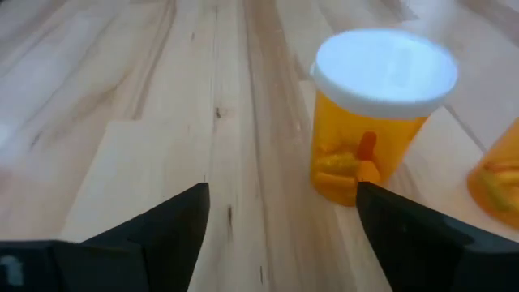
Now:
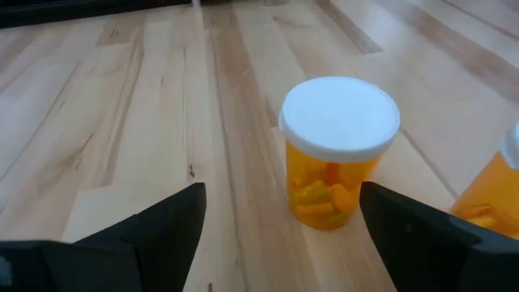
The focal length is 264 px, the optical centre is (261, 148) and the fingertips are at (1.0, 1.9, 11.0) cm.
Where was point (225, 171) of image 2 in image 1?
[250, 116]
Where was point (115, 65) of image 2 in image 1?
[148, 19]
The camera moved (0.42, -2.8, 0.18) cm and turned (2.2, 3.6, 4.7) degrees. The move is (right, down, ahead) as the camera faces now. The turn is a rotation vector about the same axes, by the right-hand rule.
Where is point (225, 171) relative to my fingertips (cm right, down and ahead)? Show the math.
Match in image 1: (250, 116)
Lens distortion: small
Without the rotation = (250, 116) rotated by (-2.2, -3.6, -4.7) degrees = (231, 128)
Parallax in y = 128 - 171 = -43 px
Pixels from centre = 128 - 148 = -20 px
Depth = (focal length * move down - pixels from centre * move ahead) / parallax = (264 * (-2.8) - (-20) * 0.18) / (-43) = (-739.2 - (-3.6)) / (-43) = -735.6 / (-43) = 17.1 cm
Right of the camera = (x - centre x) * depth / focal length = (225 - 261) * 17.1 / 264 = -2.3 cm
Down from the camera = (y - centre y) * depth / focal length = (171 - 148) * 17.1 / 264 = 1.5 cm
From the fingertips = (right, down, depth) - fingertips = (-2.3, 1.5, 17.1) - (1.0, 1.9, 11.0) = (-3.3, -0.4, 6.1) cm
Would closing now pinch that exact spot? no
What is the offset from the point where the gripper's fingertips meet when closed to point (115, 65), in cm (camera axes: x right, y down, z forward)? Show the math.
Match in image 1: (148, 19)
Lens distortion: small
Without the rotation = (148, 19) rotated by (-2.2, -3.6, -4.7) degrees = (120, 38)
Parallax in y = 38 - 65 = -27 px
Pixels from centre = 38 - 148 = -110 px
Depth = (focal length * move down - pixels from centre * move ahead) / parallax = (264 * (-2.8) - (-110) * 0.18) / (-27) = (-739.2 - (-19.8)) / (-27) = -719.4 / (-27) = 26.6 cm
Right of the camera ≈ -14.9 cm
Down from the camera ≈ -8.5 cm
From the fingertips = (right, down, depth) - fingertips = (-14.9, -8.5, 26.6) - (1.0, 1.9, 11.0) = (-15.9, -10.4, 15.6) cm
Would closing now pinch that exact spot? no
